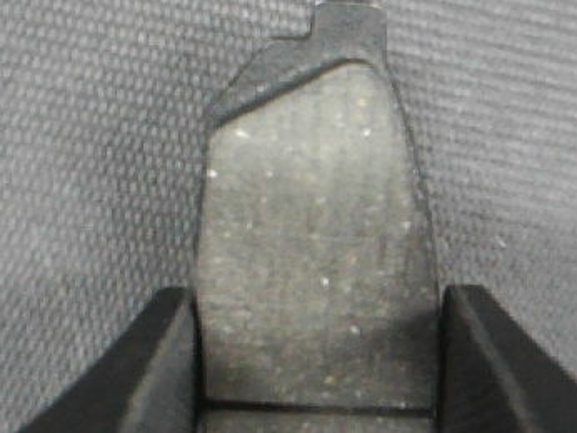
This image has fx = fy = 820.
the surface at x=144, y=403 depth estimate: 3.4 inches
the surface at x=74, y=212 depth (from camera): 5.4 inches
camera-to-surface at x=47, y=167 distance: 5.3 inches
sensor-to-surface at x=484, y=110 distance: 5.4 inches
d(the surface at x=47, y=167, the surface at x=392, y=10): 2.4 inches
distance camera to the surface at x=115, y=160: 5.3 inches
